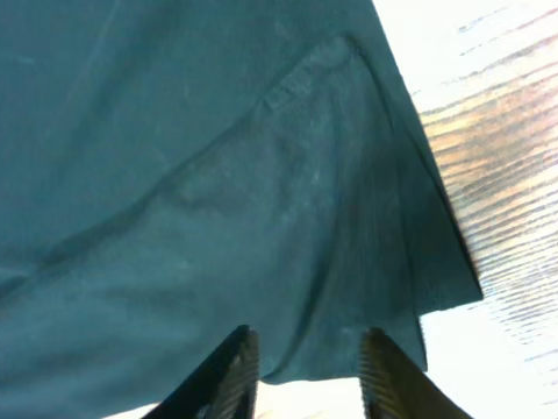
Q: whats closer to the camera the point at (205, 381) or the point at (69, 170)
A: The point at (205, 381) is closest.
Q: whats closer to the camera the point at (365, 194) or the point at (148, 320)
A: The point at (365, 194) is closest.
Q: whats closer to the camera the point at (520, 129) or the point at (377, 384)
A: The point at (377, 384) is closest.
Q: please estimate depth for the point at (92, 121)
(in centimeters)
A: The depth is 21.5 cm.
